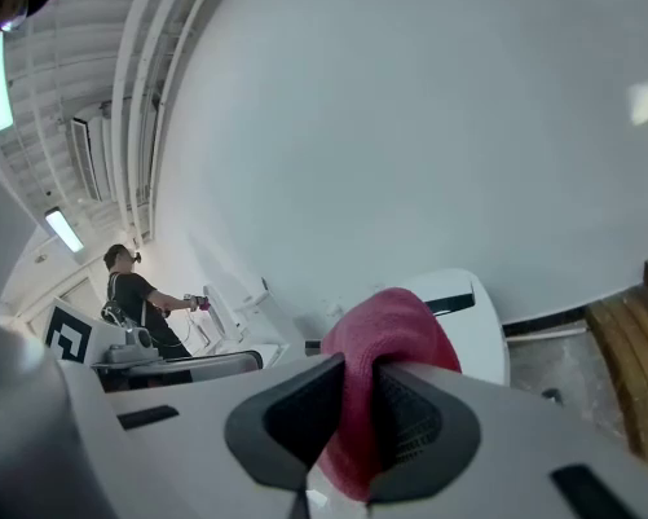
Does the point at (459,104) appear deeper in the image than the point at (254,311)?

no

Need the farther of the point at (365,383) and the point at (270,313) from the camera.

the point at (270,313)

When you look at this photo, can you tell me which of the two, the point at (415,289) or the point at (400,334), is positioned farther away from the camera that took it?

the point at (415,289)

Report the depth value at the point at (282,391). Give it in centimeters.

6.5 centimetres

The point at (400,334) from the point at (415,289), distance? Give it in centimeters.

60.0 centimetres

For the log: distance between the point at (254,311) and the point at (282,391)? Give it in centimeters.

114.1 centimetres

